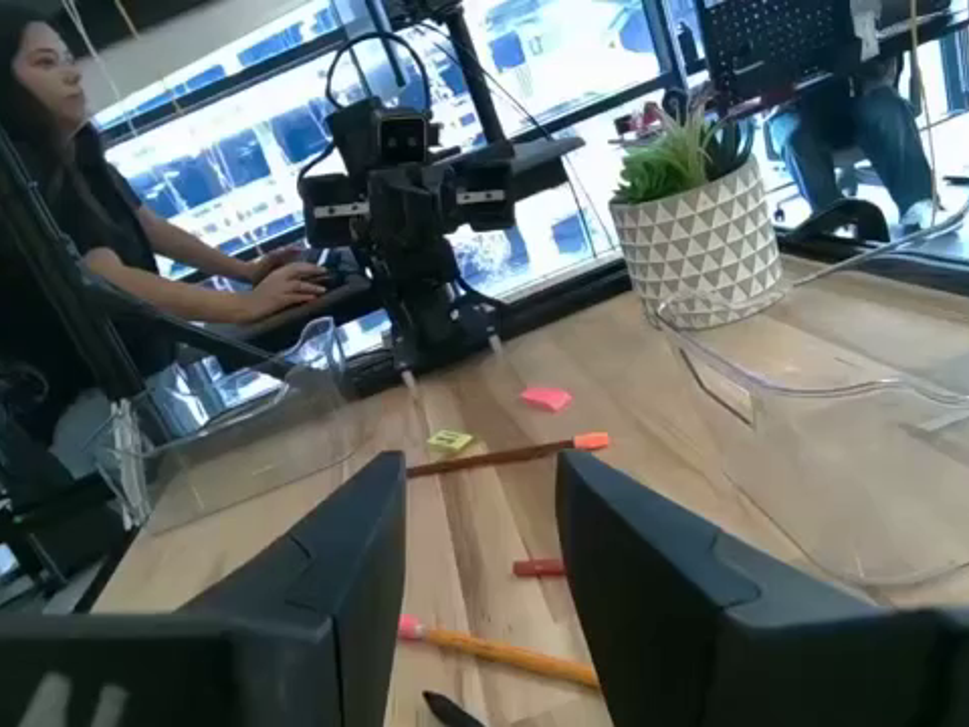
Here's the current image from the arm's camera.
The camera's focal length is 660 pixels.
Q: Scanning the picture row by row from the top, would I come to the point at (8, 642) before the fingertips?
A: No.
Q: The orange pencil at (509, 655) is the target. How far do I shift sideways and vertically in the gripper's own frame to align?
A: Move the gripper 3.0 centimetres right and 19.7 centimetres down.
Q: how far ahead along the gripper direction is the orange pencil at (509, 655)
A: Looks like 16.2 centimetres.
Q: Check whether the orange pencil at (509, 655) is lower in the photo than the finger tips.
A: Yes.
